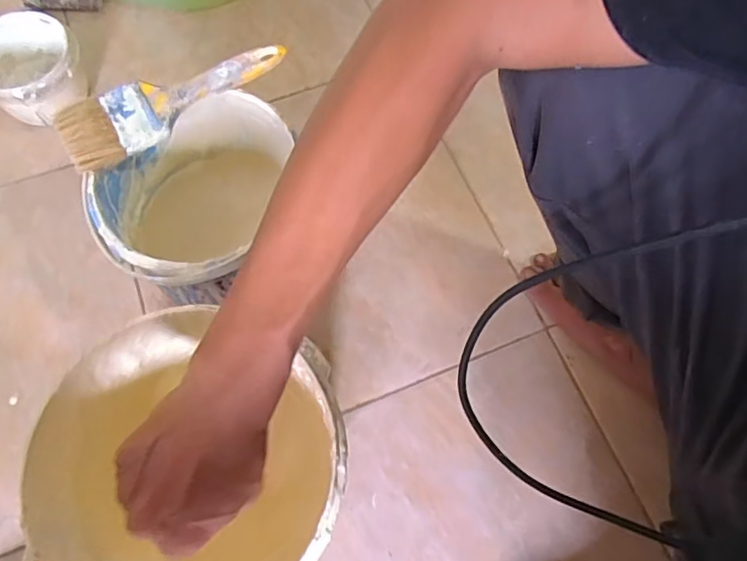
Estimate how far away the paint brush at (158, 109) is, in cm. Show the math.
Edges: (66, 149), (285, 48)
Real size across the view ≈ 20.6 cm
Size in the image = sqrt((285 - 66)^2 + (149 - 48)^2) = 241 px
Focal length ≈ 560 px
Distance = focal length * real size / size in the image = 560 * 20.6 / 241 = 47.9 cm
